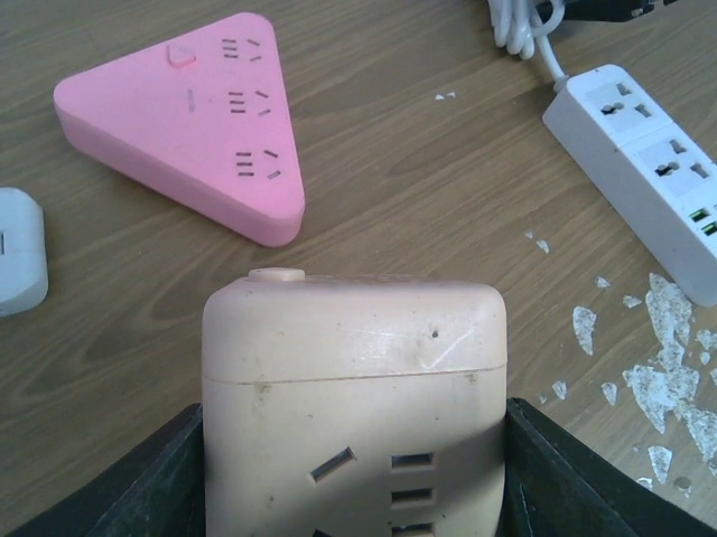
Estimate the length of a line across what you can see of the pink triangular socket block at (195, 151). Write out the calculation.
Physical span ≈ 10.8 cm
Edge pixels: (155, 45), (223, 224)
Apparent span = √((223 − 155)² + (224 − 45)²) = 191 px
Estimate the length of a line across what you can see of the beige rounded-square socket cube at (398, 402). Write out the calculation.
Physical span ≈ 5.6 cm
Edge pixels: (202, 402), (505, 402)
Apparent span = 505 − 202 = 303 px
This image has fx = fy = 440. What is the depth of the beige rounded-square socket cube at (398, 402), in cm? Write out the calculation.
Distance from the camera = focal length × physical span / apparent span = 440 × 5.6 / 303 = 8.1 cm
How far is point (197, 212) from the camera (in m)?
0.237
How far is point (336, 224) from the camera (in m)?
0.254
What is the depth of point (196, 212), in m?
0.250
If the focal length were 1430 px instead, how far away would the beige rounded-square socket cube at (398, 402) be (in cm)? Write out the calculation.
Distance from the camera = focal length × physical span / apparent span = 1430 × 5.6 / 303 = 26.4 cm
